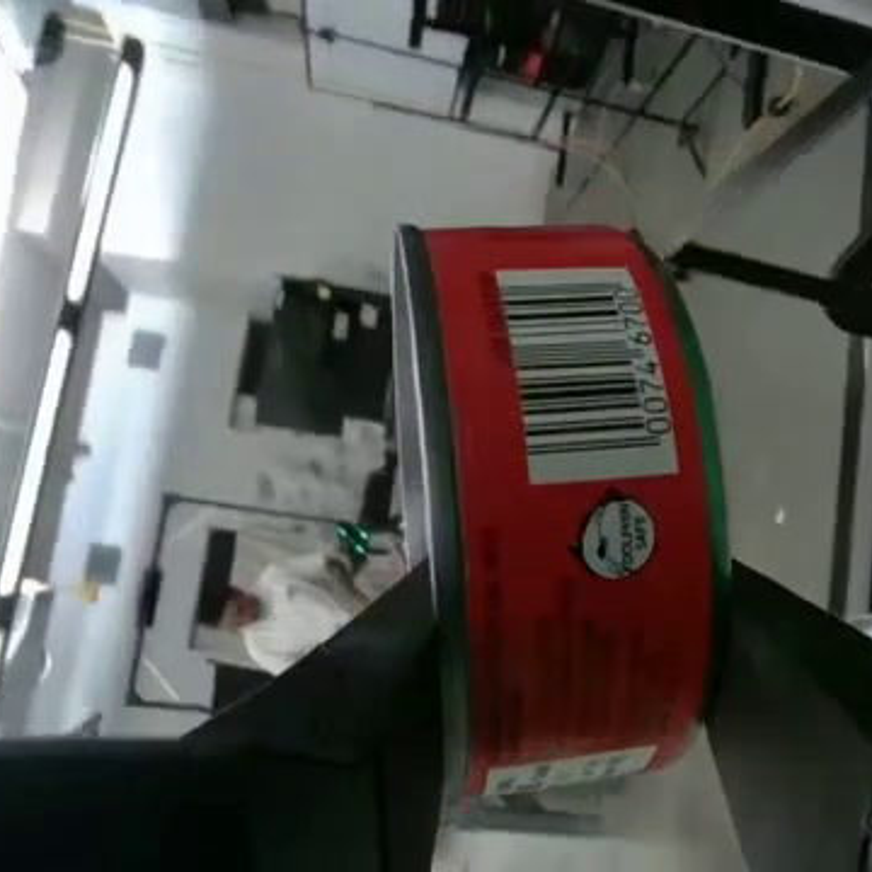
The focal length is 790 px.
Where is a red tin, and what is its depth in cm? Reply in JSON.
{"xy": [558, 485], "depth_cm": 8.2}
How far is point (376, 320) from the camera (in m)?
3.101
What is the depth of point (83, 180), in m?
3.606
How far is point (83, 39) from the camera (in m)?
3.589
